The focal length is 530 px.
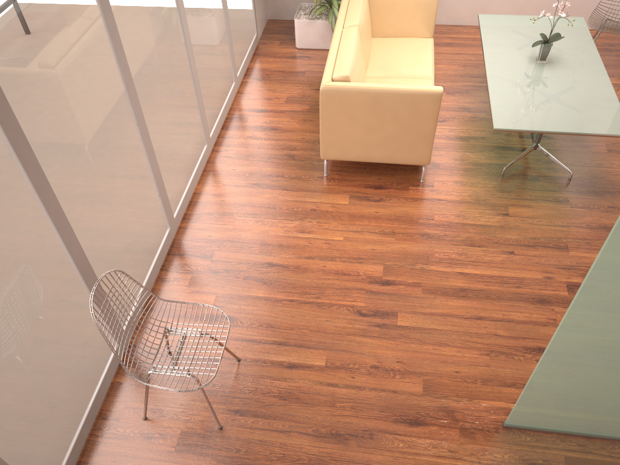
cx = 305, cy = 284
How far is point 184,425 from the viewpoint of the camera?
3.00 m

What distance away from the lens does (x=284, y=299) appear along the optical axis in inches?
140

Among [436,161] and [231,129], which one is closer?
[436,161]

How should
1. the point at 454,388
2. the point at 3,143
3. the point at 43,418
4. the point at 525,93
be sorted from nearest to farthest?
the point at 3,143 → the point at 43,418 → the point at 454,388 → the point at 525,93

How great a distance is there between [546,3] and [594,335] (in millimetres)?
4997

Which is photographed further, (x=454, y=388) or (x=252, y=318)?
(x=252, y=318)

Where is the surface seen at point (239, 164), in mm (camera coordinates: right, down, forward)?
(-565, -1019, 4537)

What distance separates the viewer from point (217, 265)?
12.4 ft

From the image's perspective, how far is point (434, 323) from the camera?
134 inches

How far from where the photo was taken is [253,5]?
18.4 ft

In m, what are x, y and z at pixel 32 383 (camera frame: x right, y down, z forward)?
(-1.24, 0.45, 2.43)

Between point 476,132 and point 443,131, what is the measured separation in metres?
0.28

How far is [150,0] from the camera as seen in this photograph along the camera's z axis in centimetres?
325

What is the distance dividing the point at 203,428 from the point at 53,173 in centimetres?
154

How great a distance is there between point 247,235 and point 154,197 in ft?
2.43

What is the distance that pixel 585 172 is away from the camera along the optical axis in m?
4.31

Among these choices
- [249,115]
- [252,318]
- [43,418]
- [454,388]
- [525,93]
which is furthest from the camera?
[249,115]

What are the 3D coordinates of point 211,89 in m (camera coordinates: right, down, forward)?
(-0.80, -1.64, 4.51)

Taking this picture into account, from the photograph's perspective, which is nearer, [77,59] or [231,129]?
[77,59]

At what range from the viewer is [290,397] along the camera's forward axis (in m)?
3.09

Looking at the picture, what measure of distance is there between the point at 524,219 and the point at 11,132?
3364mm

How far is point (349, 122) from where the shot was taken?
397 centimetres

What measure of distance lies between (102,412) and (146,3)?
7.96 ft
